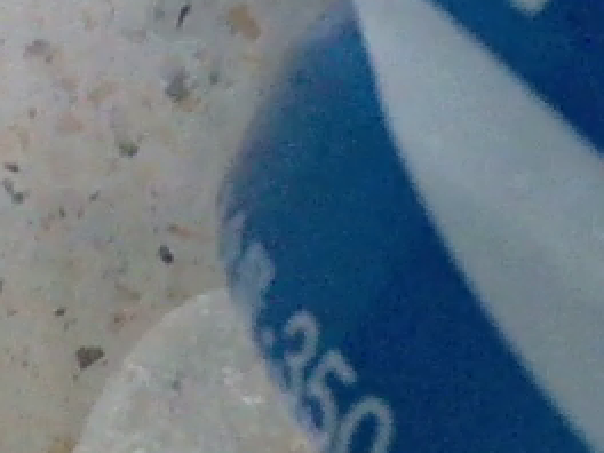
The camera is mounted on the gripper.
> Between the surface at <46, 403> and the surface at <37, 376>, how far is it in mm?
3 millimeters.
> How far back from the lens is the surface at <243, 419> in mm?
91 millimeters.
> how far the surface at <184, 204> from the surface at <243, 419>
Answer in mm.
24 millimeters.
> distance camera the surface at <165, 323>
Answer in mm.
88 millimeters.
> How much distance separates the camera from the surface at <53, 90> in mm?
82 millimeters.
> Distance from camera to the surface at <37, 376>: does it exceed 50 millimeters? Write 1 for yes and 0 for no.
1
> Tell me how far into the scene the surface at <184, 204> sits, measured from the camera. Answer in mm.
85 millimeters.
